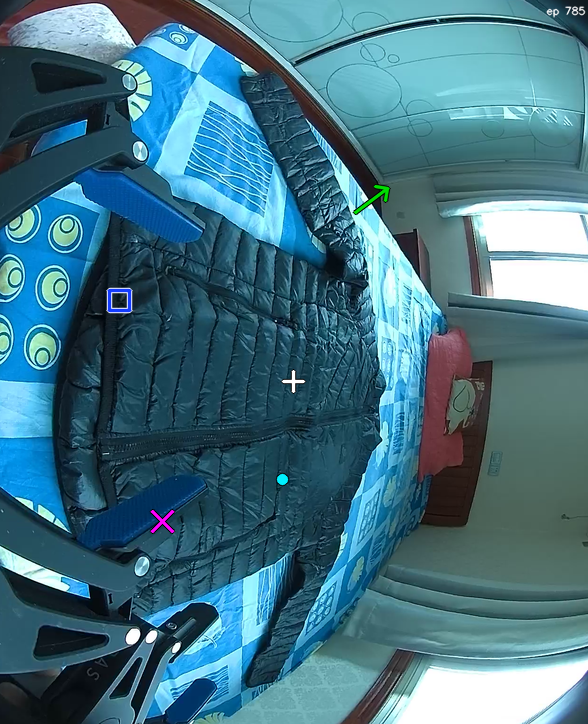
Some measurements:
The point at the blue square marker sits 0.203 metres from the camera.
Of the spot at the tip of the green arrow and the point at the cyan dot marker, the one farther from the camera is the spot at the tip of the green arrow.
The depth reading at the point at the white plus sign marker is 0.411 metres.
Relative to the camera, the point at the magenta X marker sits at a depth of 0.075 metres.
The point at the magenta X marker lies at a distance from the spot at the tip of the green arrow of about 2.701 metres.
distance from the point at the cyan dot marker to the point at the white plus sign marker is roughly 0.148 metres
